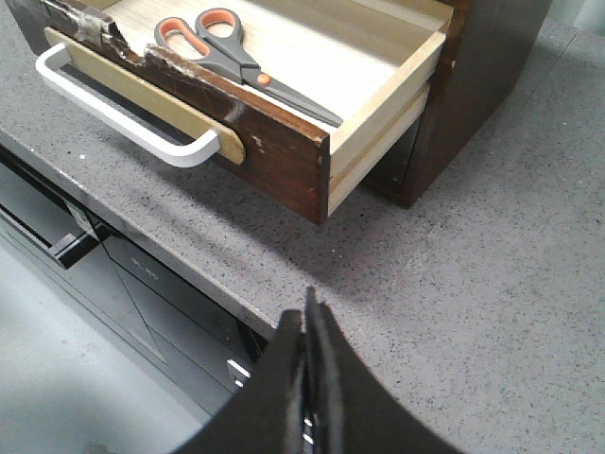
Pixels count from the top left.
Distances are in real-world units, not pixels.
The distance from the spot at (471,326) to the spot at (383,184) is 6.0 in.
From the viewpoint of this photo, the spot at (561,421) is 13.1 in away.
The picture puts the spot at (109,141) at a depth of 19.8 in.
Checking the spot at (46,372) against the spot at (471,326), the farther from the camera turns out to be the spot at (46,372).
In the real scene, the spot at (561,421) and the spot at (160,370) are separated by 39.6 in, point to point.
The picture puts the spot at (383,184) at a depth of 17.7 in.
